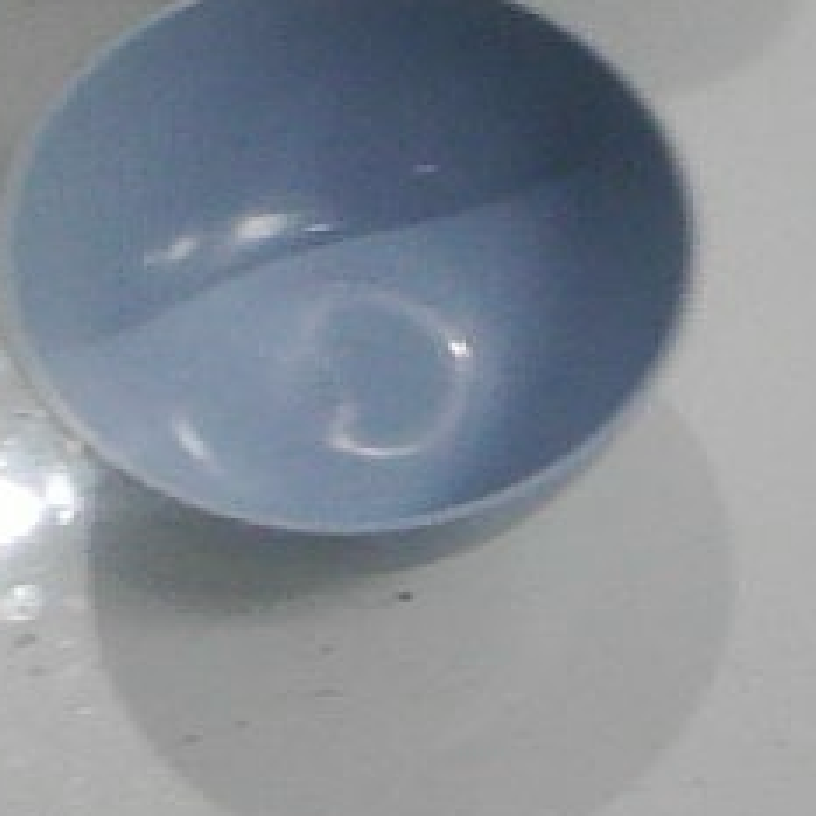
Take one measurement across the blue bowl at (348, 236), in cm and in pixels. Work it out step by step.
True size ≈ 13.1 cm
Edges: (1, 252), (688, 252)
Size in pixels = 688 − 1 = 687 px
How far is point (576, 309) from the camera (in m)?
0.358
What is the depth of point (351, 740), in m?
0.344
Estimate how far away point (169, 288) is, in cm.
37.2
